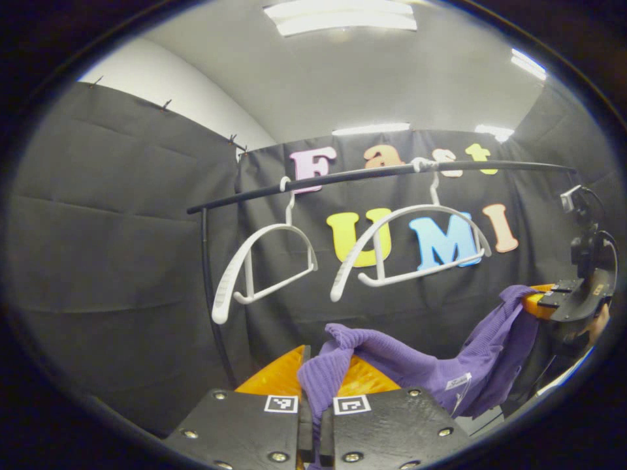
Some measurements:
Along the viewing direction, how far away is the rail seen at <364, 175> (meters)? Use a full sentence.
In this image, the depth of the rail seen at <364, 175> is roughly 0.326 meters.

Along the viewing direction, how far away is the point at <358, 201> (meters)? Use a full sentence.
In this image, the depth of the point at <358, 201> is roughly 1.067 meters.

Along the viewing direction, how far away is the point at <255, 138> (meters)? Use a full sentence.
In this image, the depth of the point at <255, 138> is roughly 2.195 meters.

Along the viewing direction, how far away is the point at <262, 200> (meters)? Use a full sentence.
In this image, the depth of the point at <262, 200> is roughly 1.174 meters.

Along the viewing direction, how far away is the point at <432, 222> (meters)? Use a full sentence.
In this image, the depth of the point at <432, 222> is roughly 0.897 meters.

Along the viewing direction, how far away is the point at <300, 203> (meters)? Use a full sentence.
In this image, the depth of the point at <300, 203> is roughly 1.129 meters.

